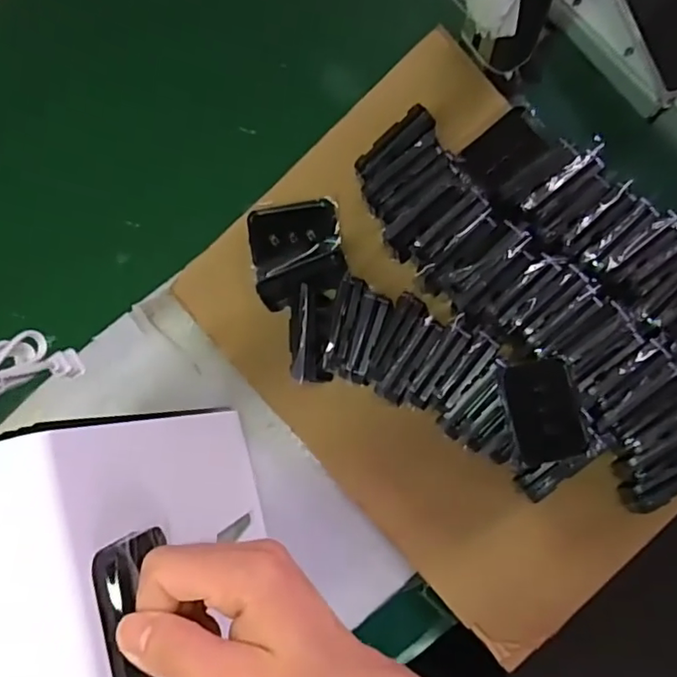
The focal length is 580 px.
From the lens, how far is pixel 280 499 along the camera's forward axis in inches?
22.29

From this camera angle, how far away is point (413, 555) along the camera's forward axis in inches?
22.26

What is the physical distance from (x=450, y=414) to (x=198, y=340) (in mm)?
263

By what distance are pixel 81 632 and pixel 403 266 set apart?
425 mm

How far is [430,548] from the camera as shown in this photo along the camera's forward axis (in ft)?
1.85

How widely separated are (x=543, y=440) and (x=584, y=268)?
0.504ft

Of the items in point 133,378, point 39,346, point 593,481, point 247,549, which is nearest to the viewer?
point 247,549

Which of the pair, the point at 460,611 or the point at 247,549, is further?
the point at 460,611

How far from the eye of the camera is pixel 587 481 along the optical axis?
54.1cm

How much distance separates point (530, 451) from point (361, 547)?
0.18 metres

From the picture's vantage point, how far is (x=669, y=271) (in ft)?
1.65

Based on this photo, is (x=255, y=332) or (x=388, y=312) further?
(x=255, y=332)

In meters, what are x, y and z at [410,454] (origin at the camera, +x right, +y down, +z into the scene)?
(0.071, 0.115, 0.576)

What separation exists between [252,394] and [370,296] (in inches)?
6.32

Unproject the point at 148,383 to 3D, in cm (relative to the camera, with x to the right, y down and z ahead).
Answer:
(-19.5, 4.7, 59.7)

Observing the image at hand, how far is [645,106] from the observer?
56.4cm

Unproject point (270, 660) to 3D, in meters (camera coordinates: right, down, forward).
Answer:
(-0.028, 0.133, 0.240)

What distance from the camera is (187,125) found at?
69.7 cm

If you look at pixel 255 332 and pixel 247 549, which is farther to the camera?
pixel 255 332

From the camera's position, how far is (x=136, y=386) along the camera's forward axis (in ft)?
1.96

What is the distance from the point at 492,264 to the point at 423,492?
0.23 m

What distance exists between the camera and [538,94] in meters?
0.60

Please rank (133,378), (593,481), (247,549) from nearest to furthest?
(247,549) < (593,481) < (133,378)
